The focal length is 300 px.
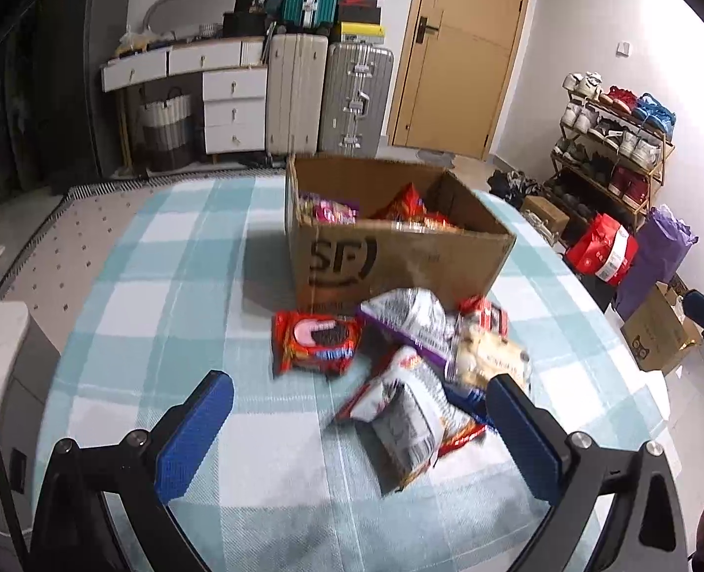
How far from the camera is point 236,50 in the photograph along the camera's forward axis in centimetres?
128.8

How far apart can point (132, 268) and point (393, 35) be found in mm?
2425

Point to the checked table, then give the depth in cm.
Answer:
(170, 293), 33.7 cm

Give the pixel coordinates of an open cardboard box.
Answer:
(397,258)

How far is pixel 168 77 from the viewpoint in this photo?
4.174 ft

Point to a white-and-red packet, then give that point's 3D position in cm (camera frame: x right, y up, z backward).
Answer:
[407,416], at (4.1, -9.7, -21.0)

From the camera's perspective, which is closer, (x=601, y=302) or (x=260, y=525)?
(x=260, y=525)

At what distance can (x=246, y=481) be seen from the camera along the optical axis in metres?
0.202

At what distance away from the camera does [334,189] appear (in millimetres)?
413

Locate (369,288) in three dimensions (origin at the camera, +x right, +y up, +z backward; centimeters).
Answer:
(1.8, -0.3, -31.0)

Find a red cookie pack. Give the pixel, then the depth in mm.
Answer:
(316, 342), 280 mm

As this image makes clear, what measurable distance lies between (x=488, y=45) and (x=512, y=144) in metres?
0.983

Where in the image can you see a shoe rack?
(615, 144)

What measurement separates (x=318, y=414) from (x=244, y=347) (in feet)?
0.346

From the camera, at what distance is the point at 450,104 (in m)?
2.228

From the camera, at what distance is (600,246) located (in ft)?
3.172

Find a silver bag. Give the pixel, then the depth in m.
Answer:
(407, 317), 0.277 m

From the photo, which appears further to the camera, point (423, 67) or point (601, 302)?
point (423, 67)

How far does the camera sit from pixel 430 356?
0.894ft

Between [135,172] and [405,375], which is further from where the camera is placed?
[135,172]

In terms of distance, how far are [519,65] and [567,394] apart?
9.952 ft

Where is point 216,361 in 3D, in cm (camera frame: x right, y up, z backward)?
(-13.8, -7.6, -28.1)

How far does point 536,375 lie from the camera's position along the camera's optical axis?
0.328m
